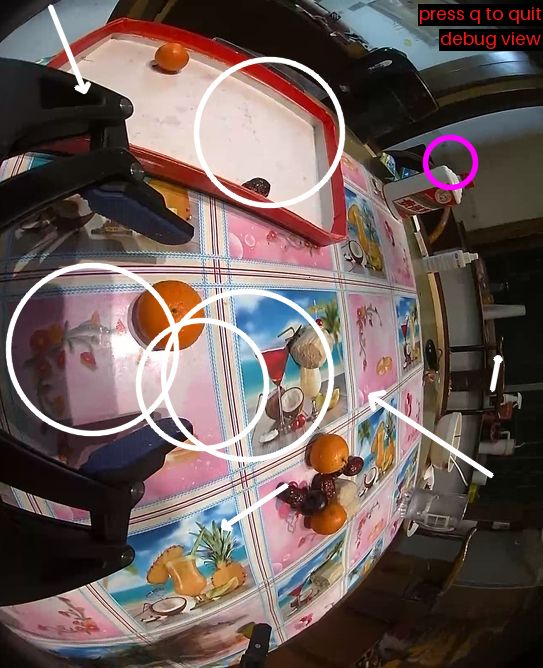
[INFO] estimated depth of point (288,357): 202 mm
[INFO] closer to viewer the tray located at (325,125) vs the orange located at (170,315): the orange
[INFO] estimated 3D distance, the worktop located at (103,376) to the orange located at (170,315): 52 mm
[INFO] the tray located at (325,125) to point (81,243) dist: 310 mm
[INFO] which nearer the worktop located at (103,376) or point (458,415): the worktop located at (103,376)
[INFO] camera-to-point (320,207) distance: 241 mm
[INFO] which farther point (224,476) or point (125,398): point (224,476)
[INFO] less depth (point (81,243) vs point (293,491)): point (81,243)
